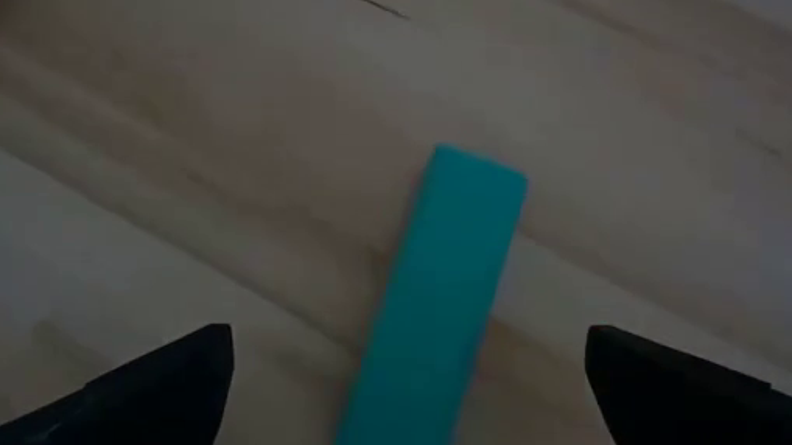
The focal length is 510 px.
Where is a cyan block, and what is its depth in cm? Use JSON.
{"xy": [433, 311], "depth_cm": 11.5}
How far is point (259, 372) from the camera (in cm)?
12.5
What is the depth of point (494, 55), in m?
0.139
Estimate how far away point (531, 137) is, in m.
0.136
